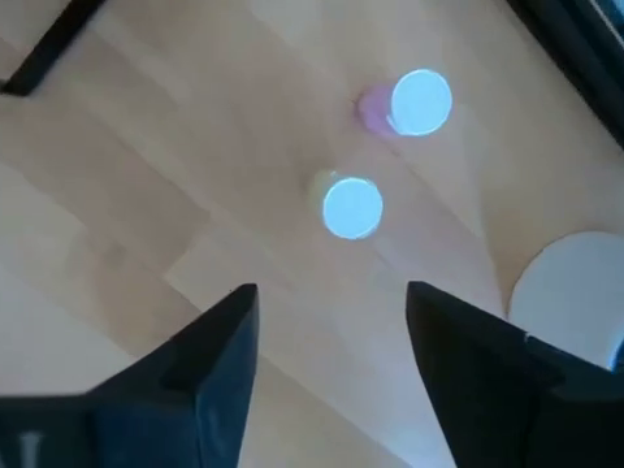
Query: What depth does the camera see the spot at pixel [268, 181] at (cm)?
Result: approximately 23.3 cm
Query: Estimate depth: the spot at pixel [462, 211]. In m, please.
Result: approximately 0.257 m
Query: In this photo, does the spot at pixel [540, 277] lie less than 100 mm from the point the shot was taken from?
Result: no
